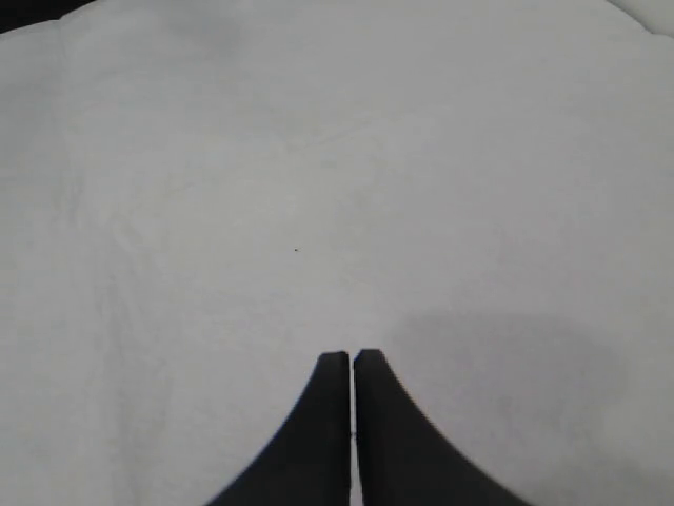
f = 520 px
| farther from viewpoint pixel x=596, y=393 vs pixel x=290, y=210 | pixel x=290, y=210 |
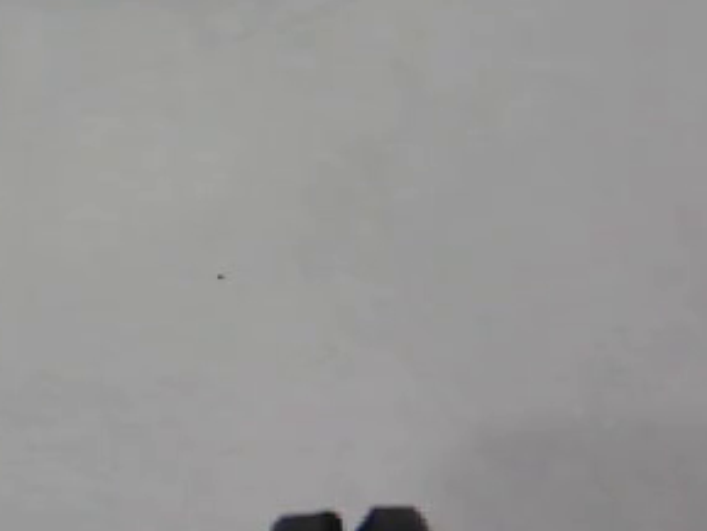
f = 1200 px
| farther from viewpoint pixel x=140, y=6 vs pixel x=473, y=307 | pixel x=140, y=6 |
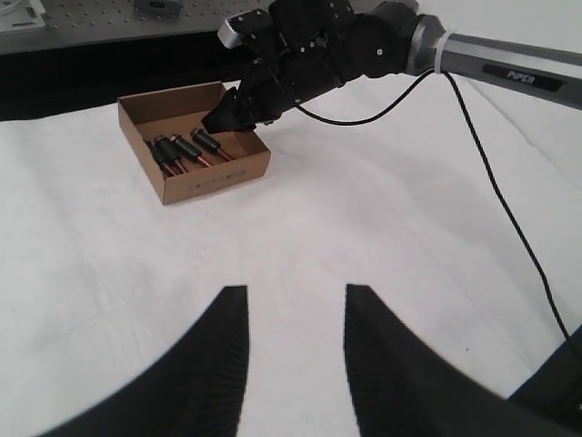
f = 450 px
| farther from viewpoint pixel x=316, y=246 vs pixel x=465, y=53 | pixel x=316, y=246 |
